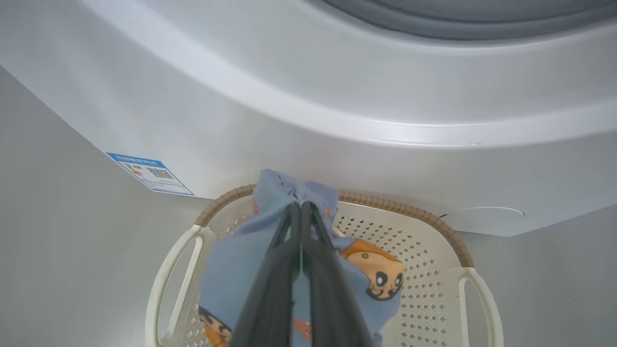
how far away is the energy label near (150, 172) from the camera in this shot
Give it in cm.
28.9 cm

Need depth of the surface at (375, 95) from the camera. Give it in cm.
17.1 cm

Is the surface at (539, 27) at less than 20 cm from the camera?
yes

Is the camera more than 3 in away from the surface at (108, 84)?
yes

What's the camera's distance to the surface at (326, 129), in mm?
191 mm

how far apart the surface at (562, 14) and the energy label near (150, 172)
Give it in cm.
37.6 cm

